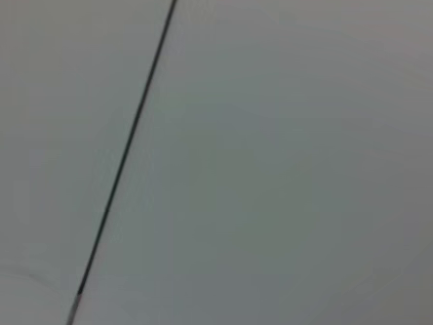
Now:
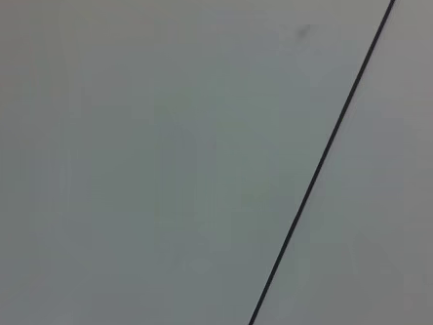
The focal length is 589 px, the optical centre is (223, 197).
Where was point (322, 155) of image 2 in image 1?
[161, 41]
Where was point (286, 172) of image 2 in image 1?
[126, 60]
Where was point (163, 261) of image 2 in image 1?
[5, 161]
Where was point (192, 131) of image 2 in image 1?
[21, 19]
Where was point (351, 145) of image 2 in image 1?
[189, 29]
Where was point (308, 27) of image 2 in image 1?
out of view
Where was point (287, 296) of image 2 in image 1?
[139, 186]
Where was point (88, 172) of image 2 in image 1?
out of view
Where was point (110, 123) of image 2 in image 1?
out of view
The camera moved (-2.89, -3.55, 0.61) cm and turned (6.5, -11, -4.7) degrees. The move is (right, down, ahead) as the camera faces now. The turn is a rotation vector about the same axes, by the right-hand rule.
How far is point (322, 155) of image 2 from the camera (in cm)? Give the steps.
Same point in image 1: (161, 41)
Lens distortion: small
Corrected for the turn = (161, 41) rotated by (-6.5, 11, 4.7) degrees = (285, 111)
Parallax in y = 111 - 155 = -44 px
Pixels from centre = 111 - 197 = -86 px
Depth = (focal length · move down - pixels from centre · move ahead) / parallax = (589 · (-3.55) - (-86) · 0.61) / (-44) = (-2090.95 - (-52.46)) / (-44) = -2038.49 / (-44) = 46.3 cm
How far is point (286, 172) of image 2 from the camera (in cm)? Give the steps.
Same point in image 1: (126, 60)
Lens distortion: small
Corrected for the turn = (126, 60) rotated by (-6.5, 11, 4.7) degrees = (249, 128)
Parallax in y = 128 - 172 = -44 px
Pixels from centre = 128 - 197 = -69 px
Depth = (focal length · move down - pixels from centre · move ahead) / parallax = (589 · (-3.55) - (-69) · 0.61) / (-44) = (-2090.95 - (-42.09)) / (-44) = -2048.86 / (-44) = 46.6 cm
